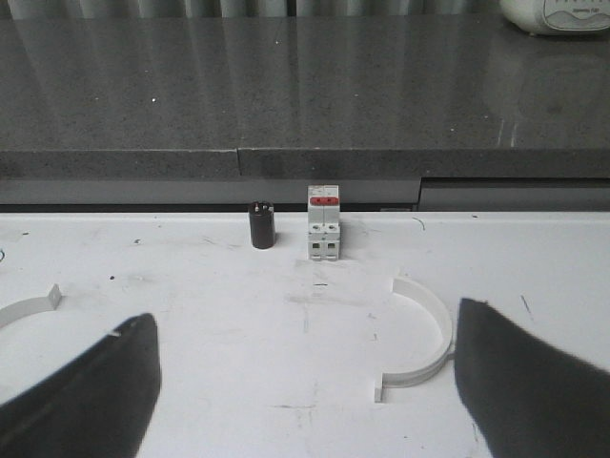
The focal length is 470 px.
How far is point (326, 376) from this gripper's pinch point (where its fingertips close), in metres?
0.323

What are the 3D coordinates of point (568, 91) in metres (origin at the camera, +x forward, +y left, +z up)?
(0.677, -0.381, 0.181)

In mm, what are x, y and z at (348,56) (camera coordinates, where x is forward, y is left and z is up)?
(825, -81, 282)

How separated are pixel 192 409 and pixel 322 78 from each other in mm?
528

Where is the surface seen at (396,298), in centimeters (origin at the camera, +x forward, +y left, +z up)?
(49.3, -10.0, -8.4)

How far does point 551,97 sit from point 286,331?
0.498 m

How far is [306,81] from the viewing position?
0.731 meters

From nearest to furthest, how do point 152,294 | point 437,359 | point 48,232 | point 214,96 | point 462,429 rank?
point 462,429
point 437,359
point 152,294
point 48,232
point 214,96

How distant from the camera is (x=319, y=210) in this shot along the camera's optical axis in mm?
515

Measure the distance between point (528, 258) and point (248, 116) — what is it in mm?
388

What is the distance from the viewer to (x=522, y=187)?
0.593m

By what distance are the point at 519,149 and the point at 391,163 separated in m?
0.146

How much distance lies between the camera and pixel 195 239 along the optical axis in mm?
577

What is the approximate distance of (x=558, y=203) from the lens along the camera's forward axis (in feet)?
1.989

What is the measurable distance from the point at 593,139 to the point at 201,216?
19.17 inches

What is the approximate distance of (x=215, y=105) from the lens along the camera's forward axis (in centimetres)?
66.7

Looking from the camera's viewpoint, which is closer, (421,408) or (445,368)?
(421,408)

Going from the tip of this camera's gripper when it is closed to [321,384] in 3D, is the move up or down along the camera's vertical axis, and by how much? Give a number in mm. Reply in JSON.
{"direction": "down", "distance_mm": 114}

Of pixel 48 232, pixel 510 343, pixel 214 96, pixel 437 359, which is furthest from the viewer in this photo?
pixel 214 96

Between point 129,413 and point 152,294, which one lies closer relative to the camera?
point 129,413

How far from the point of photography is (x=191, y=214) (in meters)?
0.621

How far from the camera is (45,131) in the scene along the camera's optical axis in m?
0.610

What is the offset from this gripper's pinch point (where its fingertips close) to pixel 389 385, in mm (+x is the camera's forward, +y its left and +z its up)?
(292, -73, -113)

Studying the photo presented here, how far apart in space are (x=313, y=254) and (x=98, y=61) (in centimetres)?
56.6

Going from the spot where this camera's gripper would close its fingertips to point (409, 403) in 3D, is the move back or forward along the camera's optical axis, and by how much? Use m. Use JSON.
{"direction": "forward", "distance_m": 0.281}

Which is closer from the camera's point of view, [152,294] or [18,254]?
[152,294]

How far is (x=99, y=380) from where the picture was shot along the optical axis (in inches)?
3.41
